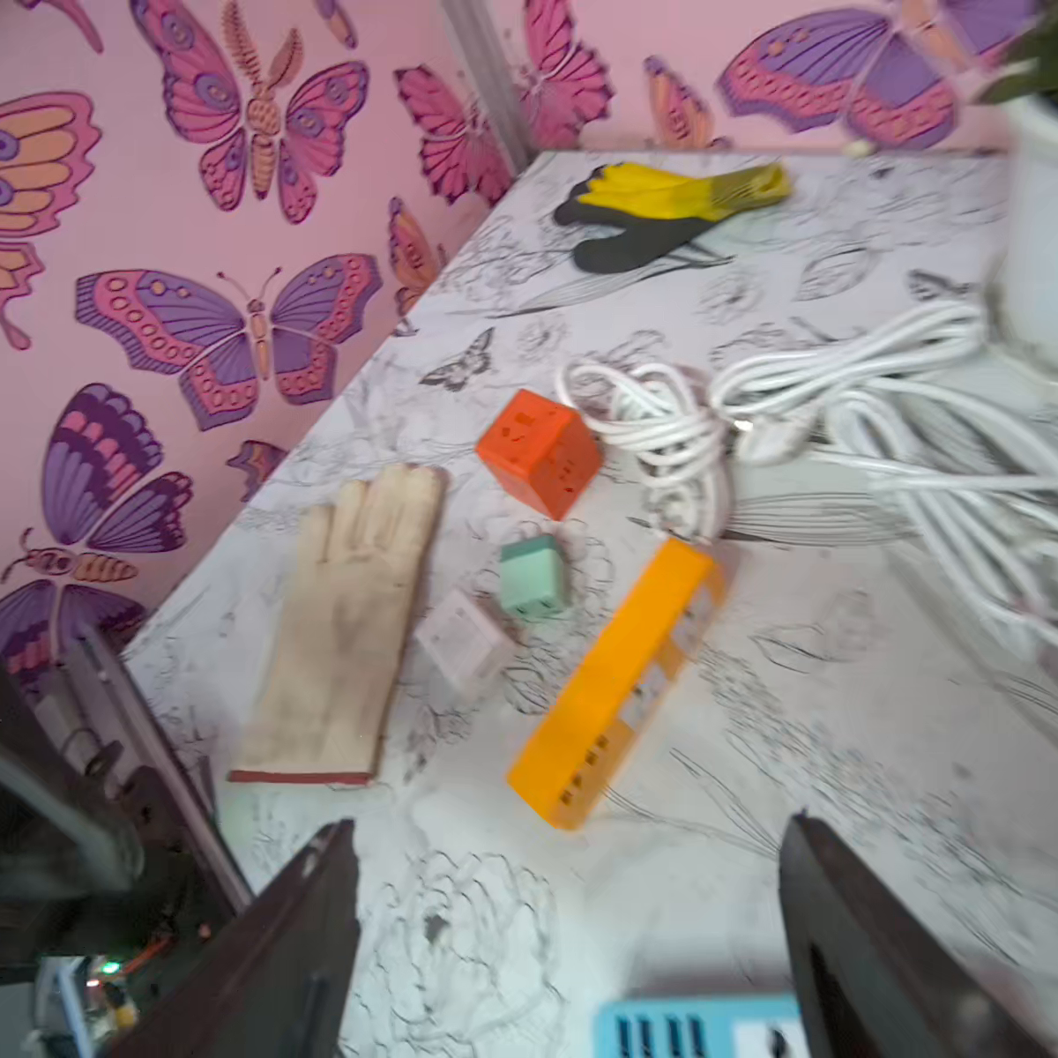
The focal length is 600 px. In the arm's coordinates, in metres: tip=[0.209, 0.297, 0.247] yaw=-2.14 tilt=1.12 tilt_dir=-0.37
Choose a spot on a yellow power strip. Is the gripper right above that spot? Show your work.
Yellow power strip: pixel (617, 681)
Where the gripper would land: (764, 935)
Gap right in the picture ≈ -0.052 m
Gap up in the picture ≈ 0.105 m
Picture right, in the arm's axes = (cos(yaw), sin(yaw)) = (cos(-2.14), sin(-2.14)) = (-0.539, -0.842)
Picture up, in the arm's axes = (-sin(yaw), cos(yaw)) = (0.842, -0.539)
Move = gap right · picture right + gap up · picture up = -0.052 · (-0.539, -0.842) + 0.105 · (0.842, -0.539) = (0.116, -0.013) m
Target = tip + move = (0.209, 0.297) + (0.116, -0.013) = (0.325, 0.284) m
Distance to move = √(0.116² + (-0.013)²) = 0.117 m
Lined up (within 0.02 m)? 0.117 ≥ 0.02, so no
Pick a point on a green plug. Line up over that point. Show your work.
Green plug: pixel (533, 575)
Where the gripper would land: (764, 935)
Gap right in the picture ≈ -0.115 m
Gap up in the picture ≈ 0.190 m
Picture right, in the arm's axes = (cos(yaw), sin(yaw)) = (cos(-2.14), sin(-2.14)) = (-0.539, -0.842)
Picture up, in the arm's axes = (-sin(yaw), cos(yaw)) = (0.842, -0.539)
Move = gap right · picture right + gap up · picture up = -0.115 · (-0.539, -0.842) + 0.190 · (0.842, -0.539) = (0.222, -0.006) m
Target = tip + move = (0.209, 0.297) + (0.222, -0.006) = (0.431, 0.291) m
Distance to move = √(0.222² + (-0.006)²) = 0.222 m
Lined up to begin with (within 0.02 m)? 0.222 ≥ 0.02, so no
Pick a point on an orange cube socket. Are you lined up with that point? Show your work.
Orange cube socket: pixel (540, 450)
Where the gripper would land: (764, 935)
Gap right in the picture ≈ -0.096 m
Gap up in the picture ≈ 0.259 m
Picture right, in the arm's axes = (cos(yaw), sin(yaw)) = (cos(-2.14), sin(-2.14)) = (-0.539, -0.842)
Picture up, in the arm's axes = (-sin(yaw), cos(yaw)) = (0.842, -0.539)
Move = gap right · picture right + gap up · picture up = -0.096 · (-0.539, -0.842) + 0.259 · (0.842, -0.539) = (0.270, -0.059) m
Target = tip + move = (0.209, 0.297) + (0.270, -0.059) = (0.479, 0.238) m
Distance to move = √(0.270² + (-0.059)²) = 0.276 m
Lined up (within 0.02 m)? 0.276 ≥ 0.02, so no
